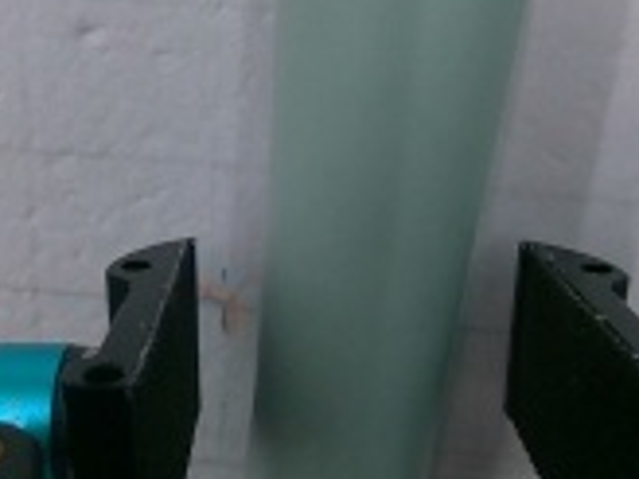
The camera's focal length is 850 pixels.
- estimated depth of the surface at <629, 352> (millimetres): 71
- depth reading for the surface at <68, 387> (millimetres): 66
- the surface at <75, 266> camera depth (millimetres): 110
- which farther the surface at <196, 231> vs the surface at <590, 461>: surface at <196, 231>
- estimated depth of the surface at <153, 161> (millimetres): 105
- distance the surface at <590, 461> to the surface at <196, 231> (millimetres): 55
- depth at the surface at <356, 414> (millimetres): 92
